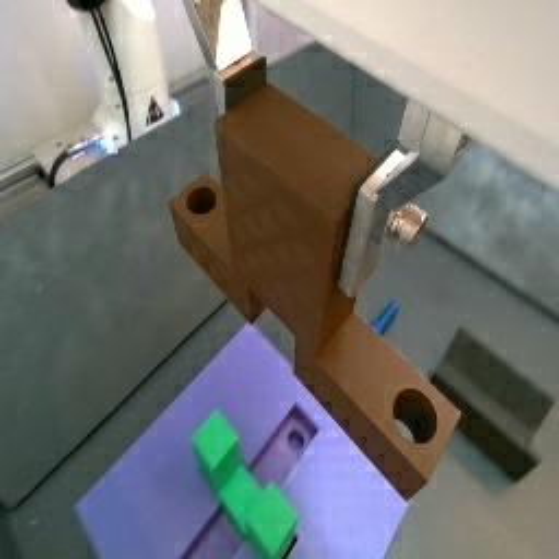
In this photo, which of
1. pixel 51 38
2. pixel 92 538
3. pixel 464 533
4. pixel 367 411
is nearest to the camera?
pixel 367 411

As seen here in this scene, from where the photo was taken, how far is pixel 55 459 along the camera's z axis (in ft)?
1.266

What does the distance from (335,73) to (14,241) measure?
55.5 cm

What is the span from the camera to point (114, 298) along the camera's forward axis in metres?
0.423

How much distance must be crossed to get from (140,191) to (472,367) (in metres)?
0.469

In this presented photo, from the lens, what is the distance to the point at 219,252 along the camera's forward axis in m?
0.206

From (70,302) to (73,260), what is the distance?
3.6 centimetres

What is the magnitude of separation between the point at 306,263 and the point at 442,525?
13.81 inches

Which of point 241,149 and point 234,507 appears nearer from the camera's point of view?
point 241,149

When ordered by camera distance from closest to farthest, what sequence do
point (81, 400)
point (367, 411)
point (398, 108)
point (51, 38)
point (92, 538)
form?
point (367, 411) < point (92, 538) < point (81, 400) < point (398, 108) < point (51, 38)

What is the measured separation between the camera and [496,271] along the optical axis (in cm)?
55.0

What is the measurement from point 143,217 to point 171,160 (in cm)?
7.3

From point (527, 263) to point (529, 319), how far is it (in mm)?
68

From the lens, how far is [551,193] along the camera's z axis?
520 millimetres

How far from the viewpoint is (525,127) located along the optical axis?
2.22 inches

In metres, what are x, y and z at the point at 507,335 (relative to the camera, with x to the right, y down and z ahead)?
(0.345, 0.059, 0.497)

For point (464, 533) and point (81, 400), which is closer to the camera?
point (464, 533)

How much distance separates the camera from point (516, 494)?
0.384 m

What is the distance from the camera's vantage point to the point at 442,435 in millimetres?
155

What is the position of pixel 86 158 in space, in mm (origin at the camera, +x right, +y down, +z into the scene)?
(-367, -183, 667)

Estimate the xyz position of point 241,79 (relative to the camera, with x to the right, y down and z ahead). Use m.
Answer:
(-0.013, -0.064, 0.143)

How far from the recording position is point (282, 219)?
5.28 inches

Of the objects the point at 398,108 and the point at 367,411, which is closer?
the point at 367,411
